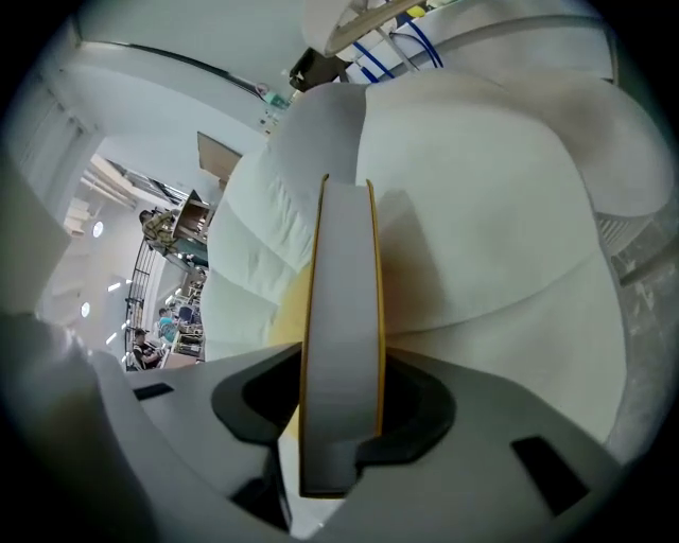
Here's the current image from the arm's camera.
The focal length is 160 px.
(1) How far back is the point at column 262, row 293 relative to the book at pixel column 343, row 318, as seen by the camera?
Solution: ~16.1 inches
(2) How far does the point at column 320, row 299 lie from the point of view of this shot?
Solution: ~3.1 inches
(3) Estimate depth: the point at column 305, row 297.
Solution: ~13.8 inches
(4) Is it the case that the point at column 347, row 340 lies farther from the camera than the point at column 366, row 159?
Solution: no
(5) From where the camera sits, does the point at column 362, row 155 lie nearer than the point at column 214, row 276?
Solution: yes
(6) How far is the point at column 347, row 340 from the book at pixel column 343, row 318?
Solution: ~0.4 inches
